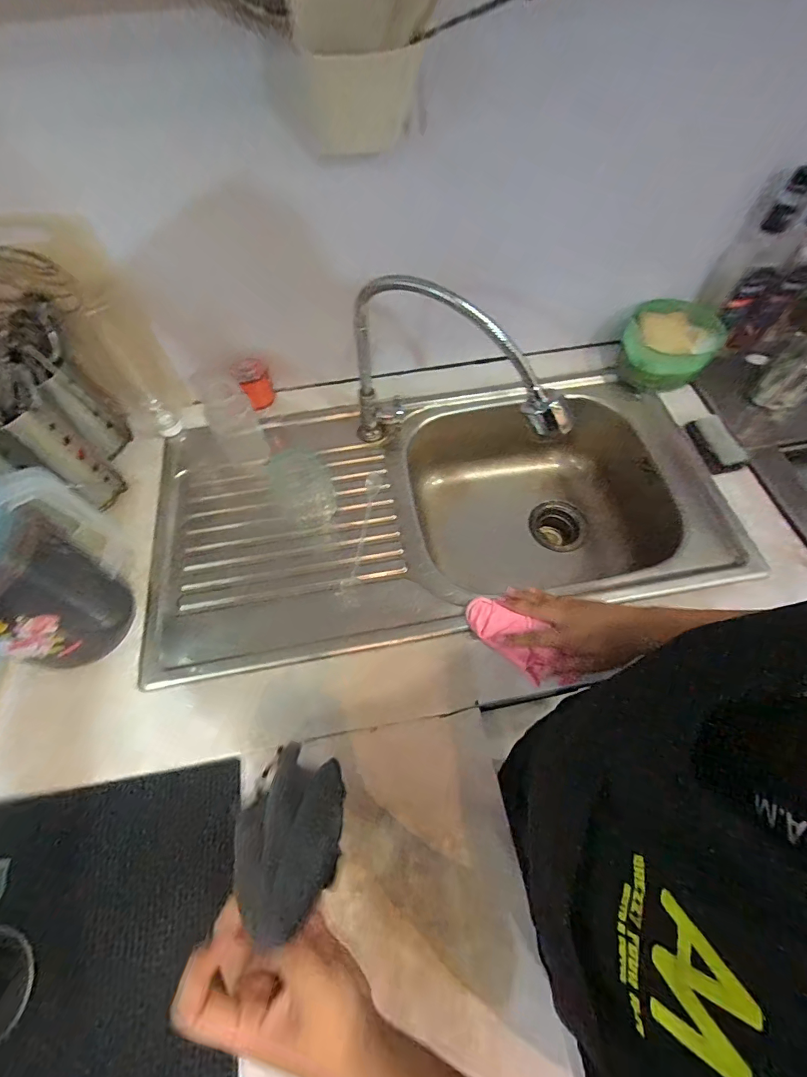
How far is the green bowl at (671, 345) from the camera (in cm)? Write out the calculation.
Endpoints: (619, 343), (725, 343)
Actual size ≈ 18.3 cm
Size in the image = 725 - 619 = 106 px
Focal length ≈ 430 px
Distance from the camera = focal length · actual size / size in the image = 430 · 18.3 / 106 = 74.2 cm
